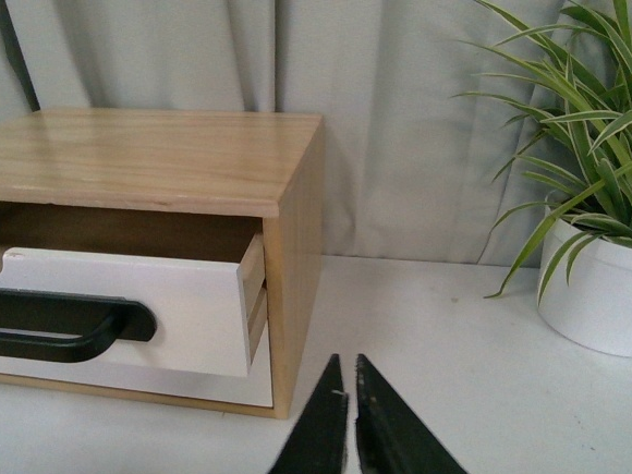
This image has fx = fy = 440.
Q: Work out how far the drawer @ (x=191, y=267) is from the camera's viewpoint. Measure in cm.
A: 23.8 cm
Q: Give me the side offset to the drawer @ (x=191, y=267), measured from the fingertips. Measure in cm.
A: left by 6.9 cm
